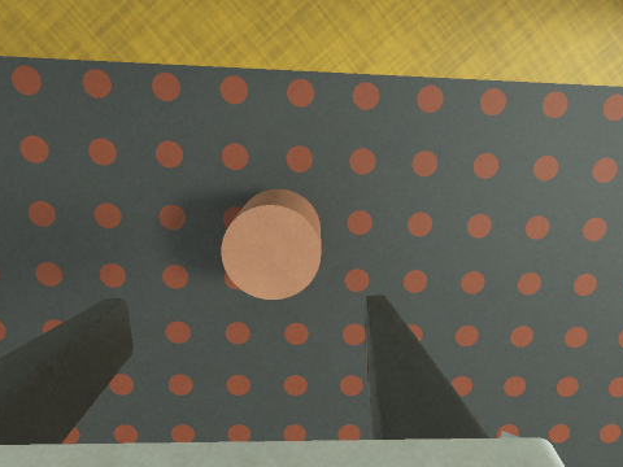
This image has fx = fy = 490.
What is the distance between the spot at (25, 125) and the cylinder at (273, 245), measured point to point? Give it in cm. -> 14.4 centimeters.
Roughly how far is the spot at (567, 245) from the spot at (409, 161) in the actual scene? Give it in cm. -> 10.5 centimeters.
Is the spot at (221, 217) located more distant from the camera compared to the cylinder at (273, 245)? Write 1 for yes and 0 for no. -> 1
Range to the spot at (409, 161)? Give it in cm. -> 25.9 centimeters.
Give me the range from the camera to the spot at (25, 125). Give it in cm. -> 25.8 centimeters.
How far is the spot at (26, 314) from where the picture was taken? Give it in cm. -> 28.4 centimeters.
